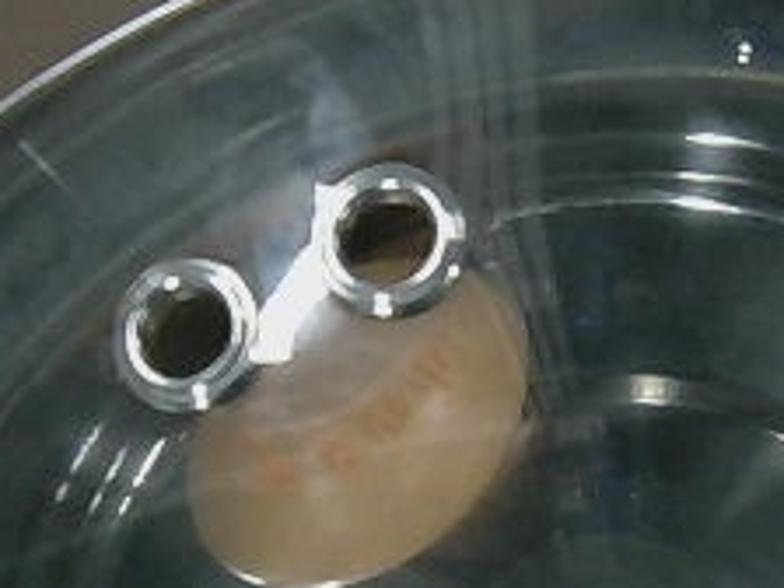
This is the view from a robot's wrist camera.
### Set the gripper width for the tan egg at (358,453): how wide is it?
around 3.7 centimetres

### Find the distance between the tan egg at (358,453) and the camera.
around 24.7 centimetres

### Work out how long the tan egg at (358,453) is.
around 5.9 centimetres

